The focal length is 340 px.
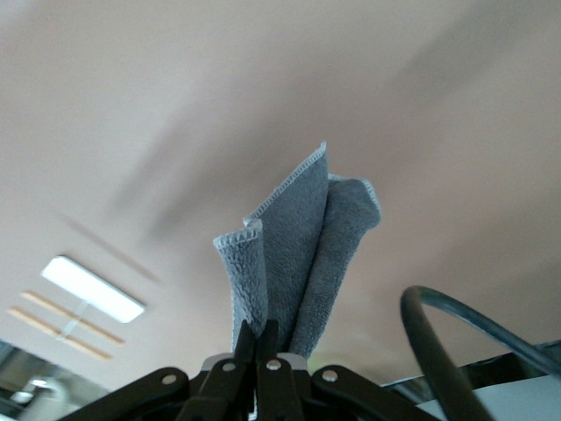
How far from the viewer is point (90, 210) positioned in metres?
0.675

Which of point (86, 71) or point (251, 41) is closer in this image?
point (251, 41)

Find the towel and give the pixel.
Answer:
(298, 246)

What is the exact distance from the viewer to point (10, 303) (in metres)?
0.947

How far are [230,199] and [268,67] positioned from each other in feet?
0.781

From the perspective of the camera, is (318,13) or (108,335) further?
(108,335)

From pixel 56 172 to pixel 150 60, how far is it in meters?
0.313

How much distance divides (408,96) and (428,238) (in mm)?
253

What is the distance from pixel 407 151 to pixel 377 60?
0.451ft

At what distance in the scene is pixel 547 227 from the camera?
53.4 cm

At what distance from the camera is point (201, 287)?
0.768 meters

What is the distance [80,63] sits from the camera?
0.492 metres

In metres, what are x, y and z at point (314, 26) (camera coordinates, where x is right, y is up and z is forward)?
(0.039, 0.229, 0.417)

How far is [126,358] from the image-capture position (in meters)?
1.045

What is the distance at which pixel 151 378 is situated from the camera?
109 millimetres

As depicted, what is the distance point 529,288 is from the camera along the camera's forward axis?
0.617 meters

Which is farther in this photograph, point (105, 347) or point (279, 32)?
point (105, 347)

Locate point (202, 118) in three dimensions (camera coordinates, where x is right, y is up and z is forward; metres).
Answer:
(-0.123, 0.142, 0.515)
